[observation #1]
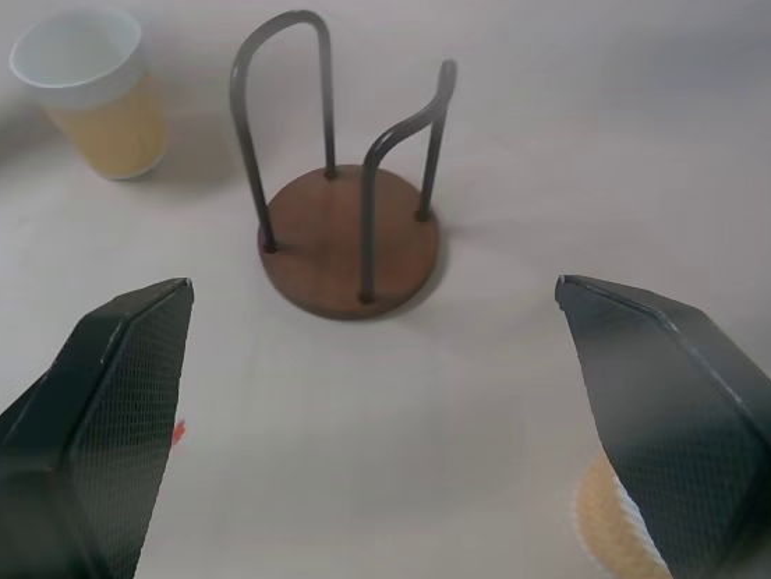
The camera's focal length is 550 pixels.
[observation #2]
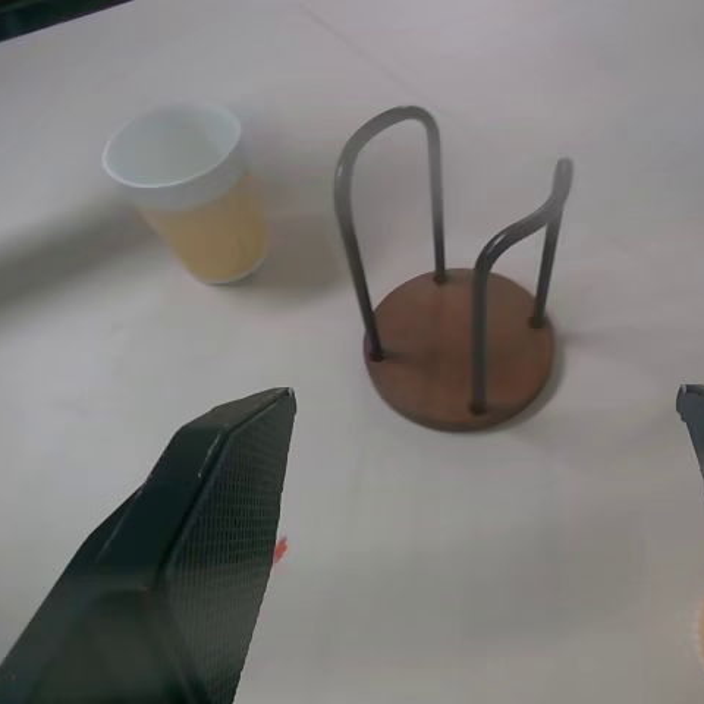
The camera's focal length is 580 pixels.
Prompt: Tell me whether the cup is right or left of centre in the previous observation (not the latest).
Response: left

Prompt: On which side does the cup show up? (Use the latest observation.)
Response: left

